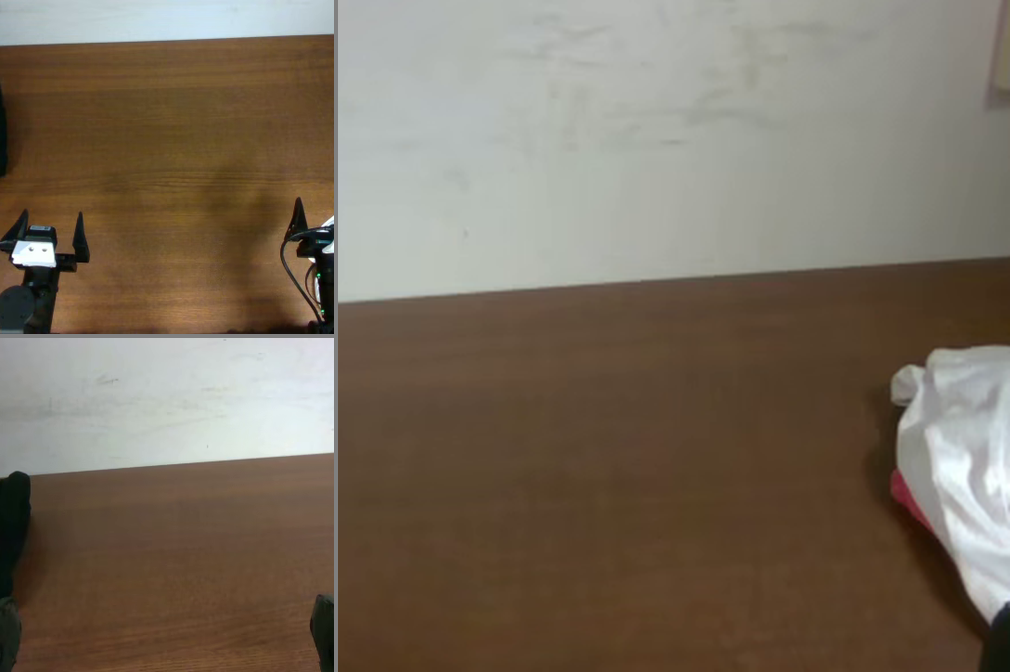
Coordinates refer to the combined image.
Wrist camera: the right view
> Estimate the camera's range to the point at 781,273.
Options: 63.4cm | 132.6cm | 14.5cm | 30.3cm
63.4cm
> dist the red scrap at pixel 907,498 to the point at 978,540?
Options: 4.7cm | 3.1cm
4.7cm
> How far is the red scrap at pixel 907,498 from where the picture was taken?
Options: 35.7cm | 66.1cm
35.7cm
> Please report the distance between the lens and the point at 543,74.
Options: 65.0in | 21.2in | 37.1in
21.2in
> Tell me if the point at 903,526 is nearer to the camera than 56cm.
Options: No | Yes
Yes
